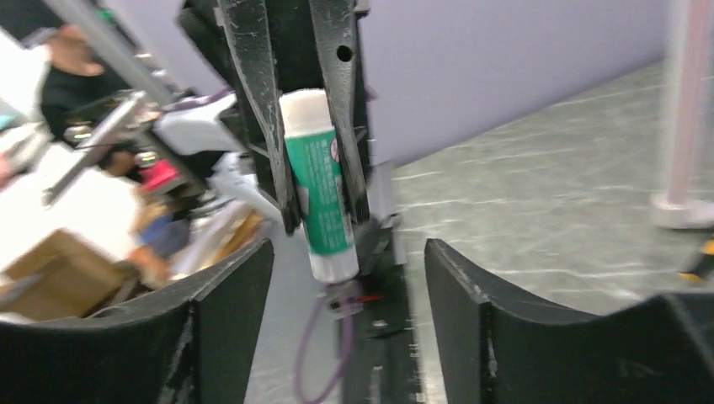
the glue stick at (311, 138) left-right offset from the jaws: 13 mm left
the glue stick z-depth: 130 mm
the small white cap at (303, 103) forward distance from tips along the approach axis: 28 mm
the small white cap at (303, 103) lateral offset from jaws: 16 mm left
